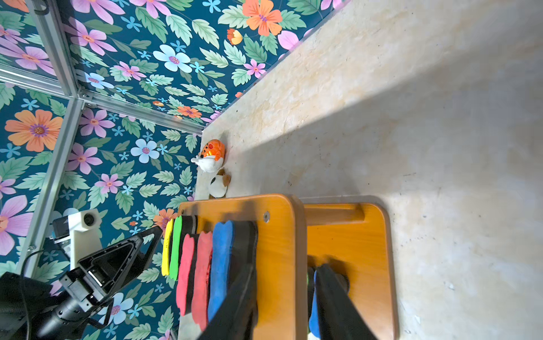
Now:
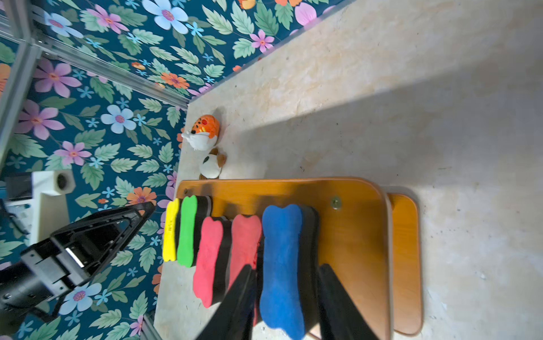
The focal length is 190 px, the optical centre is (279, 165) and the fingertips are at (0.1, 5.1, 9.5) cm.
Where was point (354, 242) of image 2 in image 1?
[278, 252]
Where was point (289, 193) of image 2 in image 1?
[240, 210]
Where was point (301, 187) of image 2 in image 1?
[246, 204]
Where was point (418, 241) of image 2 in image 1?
[388, 250]
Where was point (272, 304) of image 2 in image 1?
[214, 310]
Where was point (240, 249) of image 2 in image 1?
[201, 262]
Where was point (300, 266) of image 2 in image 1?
[232, 275]
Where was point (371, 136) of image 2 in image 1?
[344, 147]
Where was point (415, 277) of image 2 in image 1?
[386, 289]
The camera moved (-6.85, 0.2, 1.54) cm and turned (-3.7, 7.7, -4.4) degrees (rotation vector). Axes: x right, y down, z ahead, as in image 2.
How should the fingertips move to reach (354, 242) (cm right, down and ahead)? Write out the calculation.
Match in image 1: (278, 252)
Lens distortion: small
Corrected for the turn = (278, 252) rotated by (3.7, -7.7, 4.4) degrees = (247, 237)
Disparity in x = 247 − 354 = -107 px
Pixels from centre = 247 − 279 = -32 px
Depth = (focal length × move right − pixels from centre × move ahead) ÷ disparity = (190 × (-6.85) − (-32) × 1.54) ÷ (-107) = (-1301.5 − (-49.28)) ÷ (-107) = -1252.22 ÷ (-107) = 11.7 cm
Right of the camera ≈ 4.6 cm
Down from the camera ≈ 4.4 cm
From the fingertips = (right, down, depth) − fingertips = (4.6, 4.4, 11.7) − (0.1, 5.1, 9.5) = (4.5, -0.7, 2.2) cm
Would the fingertips close on that exact spot? no
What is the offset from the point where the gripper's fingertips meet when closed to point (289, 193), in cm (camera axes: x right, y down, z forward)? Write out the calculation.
Match in image 1: (240, 210)
Lens distortion: small
Corrected for the turn = (240, 210) rotated by (3.7, -7.7, 4.4) degrees = (210, 195)
Disparity in x = 210 − 289 = -79 px
Pixels from centre = 210 − 279 = -69 px
Depth = (focal length × move right − pixels from centre × move ahead) ÷ disparity = (190 × (-6.85) − (-69) × 1.54) ÷ (-79) = (-1301.5 − (-106.26)) ÷ (-79) = -1195.24 ÷ (-79) = 15.1 cm
Right of the camera = (x − centre x) × depth ÷ focal length = (289 − 279) × 15.1 ÷ 190 = 0.8 cm
Down from the camera = (y − centre y) × depth ÷ focal length = (193 − 165) × 15.1 ÷ 190 = 2.2 cm
From the fingertips = (right, down, depth) − fingertips = (0.8, 2.2, 15.1) − (0.1, 5.1, 9.5) = (0.7, -2.9, 5.6) cm
Would the fingertips close on that exact spot? no
